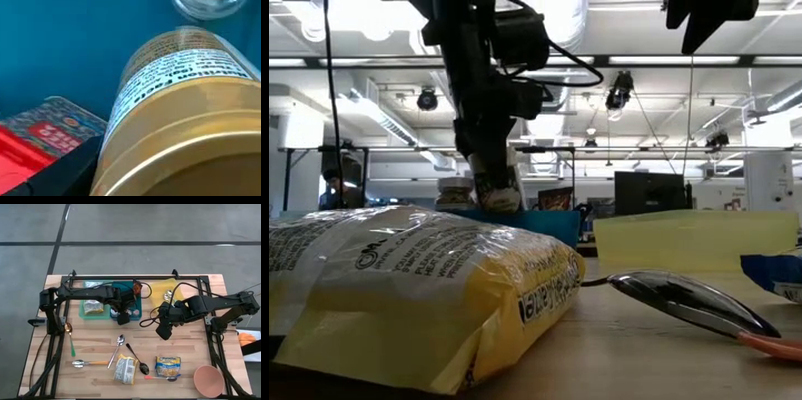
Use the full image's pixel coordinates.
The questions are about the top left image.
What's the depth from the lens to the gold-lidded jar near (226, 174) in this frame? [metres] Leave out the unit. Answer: 0.062
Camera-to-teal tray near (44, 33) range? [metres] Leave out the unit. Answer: 0.208
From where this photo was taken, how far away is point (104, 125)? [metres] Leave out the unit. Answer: 0.199
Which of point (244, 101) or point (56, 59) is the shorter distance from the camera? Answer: point (244, 101)
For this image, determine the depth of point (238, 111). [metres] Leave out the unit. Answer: 0.065
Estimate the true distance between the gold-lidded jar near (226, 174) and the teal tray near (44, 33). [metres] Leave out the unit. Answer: 0.169
